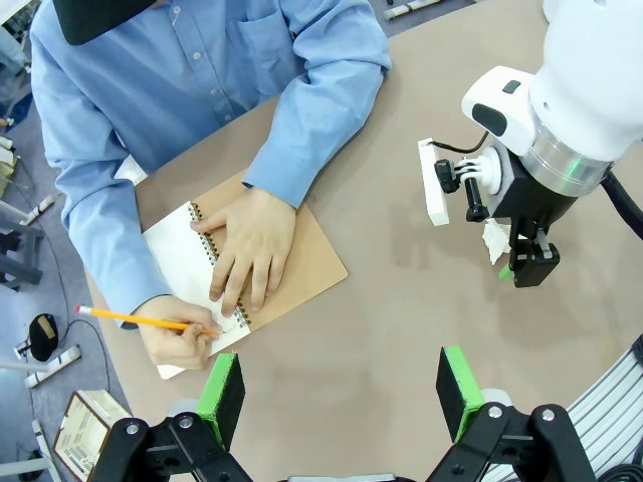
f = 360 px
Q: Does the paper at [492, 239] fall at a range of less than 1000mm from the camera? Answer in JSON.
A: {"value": true}
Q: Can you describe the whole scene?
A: A person in a light blue button-up shirt sits at a beige table, holding a pencil over an open notebook. A white and black robot arm reaches in from the right, and two black gripper fingers with green pads show at the bottom. Cables and other items can be seen on the grey floor to the left.
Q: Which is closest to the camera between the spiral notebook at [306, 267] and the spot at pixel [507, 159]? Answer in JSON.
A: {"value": "spot at pixel [507, 159]"}
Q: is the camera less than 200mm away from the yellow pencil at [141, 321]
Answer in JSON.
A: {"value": false}
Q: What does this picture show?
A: A person in a blue shirt is writing in a notebook at a table, with robot equipment close by.
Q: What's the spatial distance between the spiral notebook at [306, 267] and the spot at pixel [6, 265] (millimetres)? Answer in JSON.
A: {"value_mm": 1858}
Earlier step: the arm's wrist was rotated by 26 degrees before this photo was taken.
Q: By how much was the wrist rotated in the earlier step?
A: The wrist was rotated by 26 degrees.
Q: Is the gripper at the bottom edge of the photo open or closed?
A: Wide open
